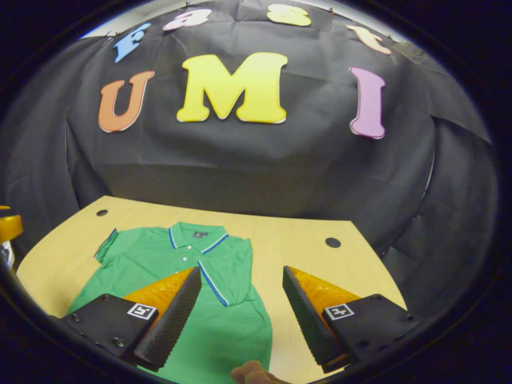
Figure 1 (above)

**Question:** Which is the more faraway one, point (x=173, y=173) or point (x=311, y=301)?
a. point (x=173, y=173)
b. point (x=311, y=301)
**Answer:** a

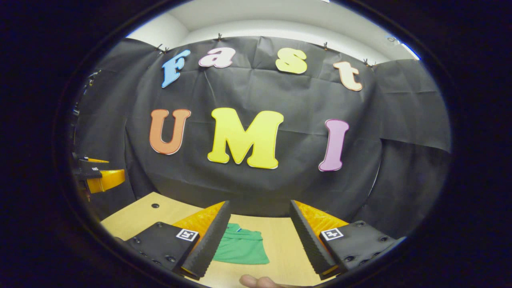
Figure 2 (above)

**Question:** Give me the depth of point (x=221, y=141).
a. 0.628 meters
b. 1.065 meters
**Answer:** a

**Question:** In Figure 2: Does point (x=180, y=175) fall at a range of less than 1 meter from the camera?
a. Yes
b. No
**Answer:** a

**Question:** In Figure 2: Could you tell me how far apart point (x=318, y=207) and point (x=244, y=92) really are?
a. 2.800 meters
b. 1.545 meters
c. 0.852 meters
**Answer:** c

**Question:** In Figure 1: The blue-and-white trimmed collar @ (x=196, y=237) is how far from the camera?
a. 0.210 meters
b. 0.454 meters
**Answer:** b

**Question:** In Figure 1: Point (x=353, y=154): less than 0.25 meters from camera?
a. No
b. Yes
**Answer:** a

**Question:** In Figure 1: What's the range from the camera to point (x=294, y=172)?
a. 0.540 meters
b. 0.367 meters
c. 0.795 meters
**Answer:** a

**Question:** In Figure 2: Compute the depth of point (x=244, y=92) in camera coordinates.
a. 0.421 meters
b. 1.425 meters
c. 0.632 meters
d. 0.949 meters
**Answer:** c

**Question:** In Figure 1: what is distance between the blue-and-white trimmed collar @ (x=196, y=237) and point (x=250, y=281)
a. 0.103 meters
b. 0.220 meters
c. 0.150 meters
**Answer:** b

